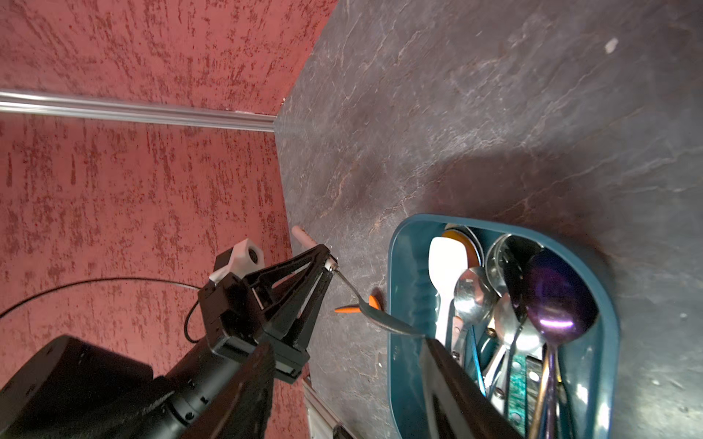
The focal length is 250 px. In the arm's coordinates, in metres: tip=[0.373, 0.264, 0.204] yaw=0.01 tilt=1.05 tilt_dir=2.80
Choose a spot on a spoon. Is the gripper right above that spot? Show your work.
Spoon: at (557, 300)
Going straight down, the gripper lands at: (530, 275)
Error right in the image ≈ 0.017 m
Error up in the image ≈ -0.009 m
Image right, in the arm's axes = (cos(yaw), sin(yaw)) = (cos(0.01), sin(0.01)) = (1.000, 0.010)
Image up, in the arm's axes = (-sin(yaw), cos(yaw)) = (-0.010, 1.000)
Move = error right × image right + error up × image up = 0.017 × (1.000, 0.010) + (-0.009) × (-0.010, 1.000) = (0.017, -0.009) m
Target = tip + move = (0.373, 0.264) + (0.017, -0.009) = (0.390, 0.255) m
Length of the move = √(0.017² + (-0.009)²) = 0.019 m
Lined up (within 0.02 m)? 0.019 < 0.02, so yes
